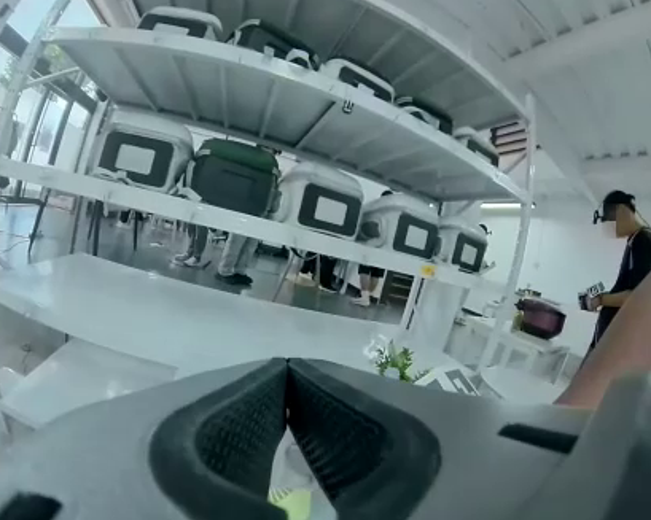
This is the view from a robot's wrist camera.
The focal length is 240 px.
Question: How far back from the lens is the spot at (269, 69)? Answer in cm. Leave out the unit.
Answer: 49.1

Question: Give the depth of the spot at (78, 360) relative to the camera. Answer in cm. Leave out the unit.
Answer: 38.3

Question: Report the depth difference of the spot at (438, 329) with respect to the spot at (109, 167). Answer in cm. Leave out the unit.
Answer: 98.2

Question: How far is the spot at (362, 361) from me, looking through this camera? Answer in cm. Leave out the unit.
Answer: 83.9

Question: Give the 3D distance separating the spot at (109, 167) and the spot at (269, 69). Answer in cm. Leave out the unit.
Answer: 56.2

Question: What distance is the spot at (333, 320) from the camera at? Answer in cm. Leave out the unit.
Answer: 124.5

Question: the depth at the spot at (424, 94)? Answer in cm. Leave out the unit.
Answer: 105.4

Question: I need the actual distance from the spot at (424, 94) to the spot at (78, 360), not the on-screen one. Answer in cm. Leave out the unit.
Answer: 171.2

